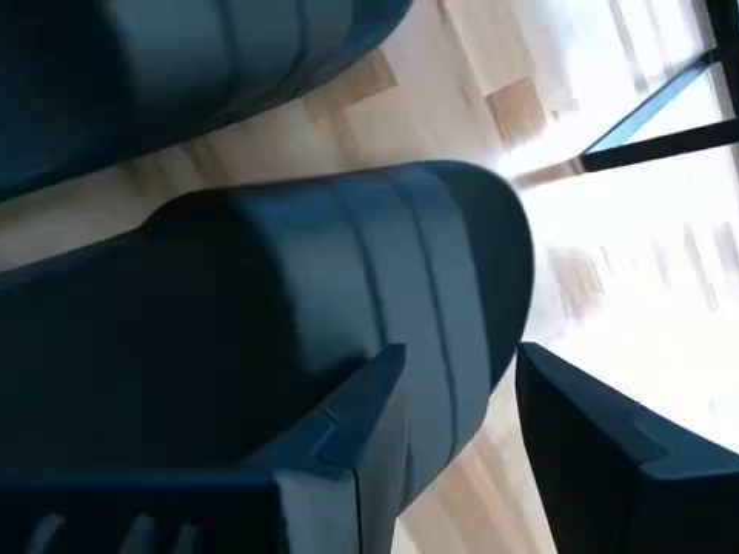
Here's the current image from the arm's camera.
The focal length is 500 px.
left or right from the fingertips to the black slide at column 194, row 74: Left.
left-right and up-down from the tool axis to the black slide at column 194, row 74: 5.7 centimeters to the left, 5.9 centimeters up.
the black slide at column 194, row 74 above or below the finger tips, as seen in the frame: Above.
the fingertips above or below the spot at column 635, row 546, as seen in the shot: Above.
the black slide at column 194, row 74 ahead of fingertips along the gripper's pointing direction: 1.4 centimeters.
